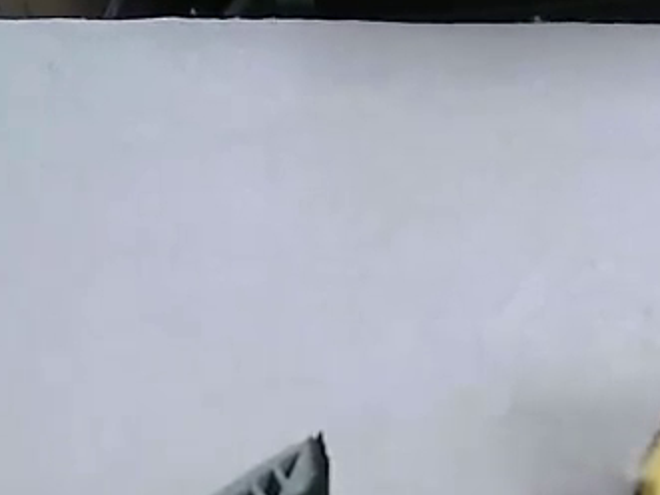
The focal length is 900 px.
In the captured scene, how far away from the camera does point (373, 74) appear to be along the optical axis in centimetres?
35.4

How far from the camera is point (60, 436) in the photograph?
256 millimetres

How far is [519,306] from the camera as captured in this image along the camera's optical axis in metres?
0.281

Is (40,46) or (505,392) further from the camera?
(40,46)

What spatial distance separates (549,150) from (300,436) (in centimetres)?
14.4

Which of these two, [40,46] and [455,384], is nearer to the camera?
[455,384]

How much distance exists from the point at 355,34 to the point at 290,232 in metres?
0.106

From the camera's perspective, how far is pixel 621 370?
0.265 meters

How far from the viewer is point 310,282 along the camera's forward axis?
29.0 centimetres

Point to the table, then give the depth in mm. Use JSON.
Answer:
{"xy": [54, 240], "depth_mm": 302}

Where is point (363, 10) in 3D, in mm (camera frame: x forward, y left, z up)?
(586, -22, 149)

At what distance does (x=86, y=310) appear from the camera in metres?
0.284

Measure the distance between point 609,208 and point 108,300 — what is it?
168 millimetres

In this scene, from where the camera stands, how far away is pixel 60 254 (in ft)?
0.978

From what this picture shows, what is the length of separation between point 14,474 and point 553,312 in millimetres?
164

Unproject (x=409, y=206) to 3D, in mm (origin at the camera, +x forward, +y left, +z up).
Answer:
(310, -27, 14)

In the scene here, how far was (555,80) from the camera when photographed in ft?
1.148
